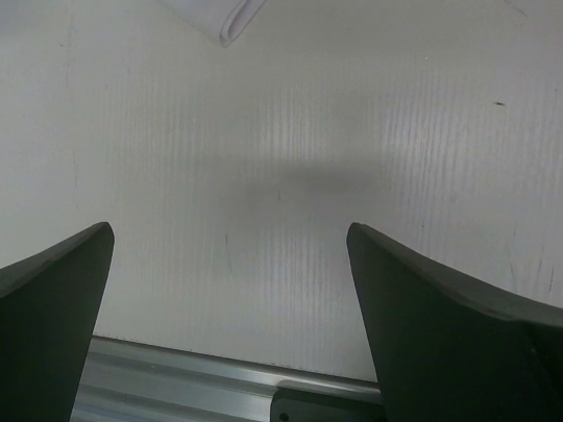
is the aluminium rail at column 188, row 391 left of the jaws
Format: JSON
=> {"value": true}
